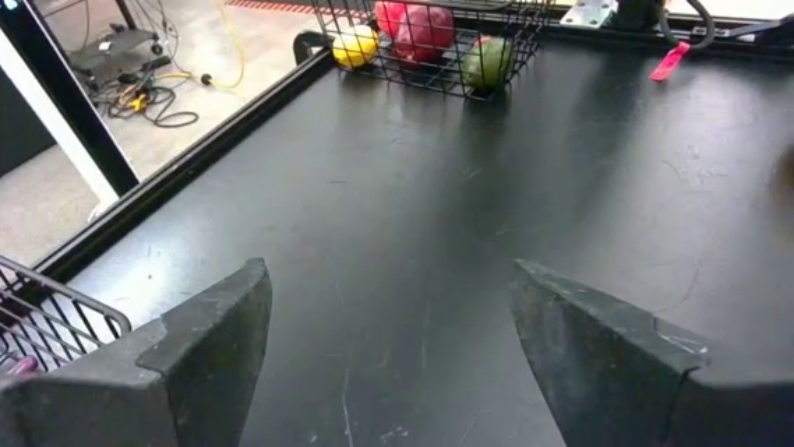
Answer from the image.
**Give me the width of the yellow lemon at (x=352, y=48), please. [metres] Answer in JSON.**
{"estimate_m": 0.061}

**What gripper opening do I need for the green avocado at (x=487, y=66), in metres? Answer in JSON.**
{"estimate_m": 0.057}

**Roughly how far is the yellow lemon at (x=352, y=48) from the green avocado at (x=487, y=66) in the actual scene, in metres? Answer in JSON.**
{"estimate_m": 0.193}

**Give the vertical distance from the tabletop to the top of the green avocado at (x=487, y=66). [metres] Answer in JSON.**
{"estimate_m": 0.054}

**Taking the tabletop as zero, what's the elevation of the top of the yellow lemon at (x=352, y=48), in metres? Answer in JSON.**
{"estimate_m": 0.047}

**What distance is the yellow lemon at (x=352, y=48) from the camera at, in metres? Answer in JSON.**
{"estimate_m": 0.621}

